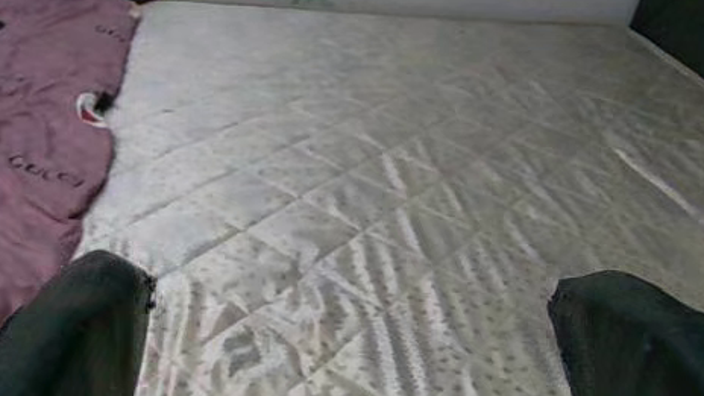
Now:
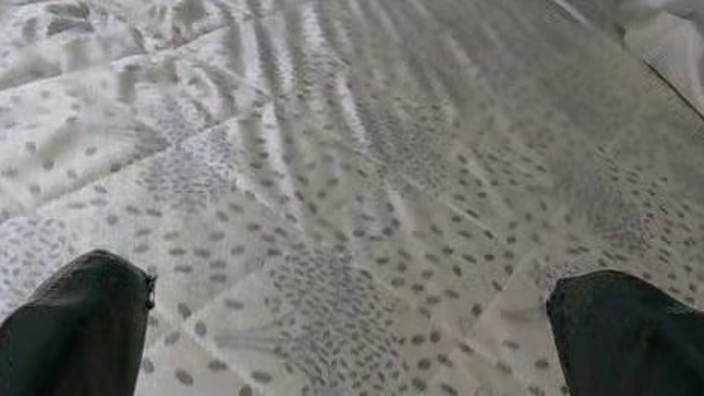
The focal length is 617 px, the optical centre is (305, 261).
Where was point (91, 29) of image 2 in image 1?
[259, 359]
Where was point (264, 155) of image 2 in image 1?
out of view
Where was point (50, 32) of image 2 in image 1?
[231, 374]
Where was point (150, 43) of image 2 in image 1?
[306, 363]
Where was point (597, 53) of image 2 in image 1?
[703, 258]
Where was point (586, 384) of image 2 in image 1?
on the gripper
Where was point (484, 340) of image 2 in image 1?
out of view
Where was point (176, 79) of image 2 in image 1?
out of view
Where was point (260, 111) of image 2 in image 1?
out of view
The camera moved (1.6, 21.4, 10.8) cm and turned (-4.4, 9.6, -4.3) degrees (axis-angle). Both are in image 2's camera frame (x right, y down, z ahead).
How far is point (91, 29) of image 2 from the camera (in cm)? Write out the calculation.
Match in image 1: (259, 359)
Lens distortion: small
Corrected for the turn = (259, 359) rotated by (4.4, -9.6, 4.3) degrees = (148, 305)
Disparity in y = 305 - 29 = 276 px
Pixels from centre = 305 - 261 = 44 px
Depth = (focal length * move down - pixels from centre * move ahead) / disparity = (617 * 21.4 - 44 * 10.8) / 276 = (13203.8 - 475.2) / 276 = 12728.6 / 276 = 46.1 cm
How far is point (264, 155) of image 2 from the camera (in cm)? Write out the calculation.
Match in image 1: out of view, so can't triangulate
Estimated depth: about 39.1 cm
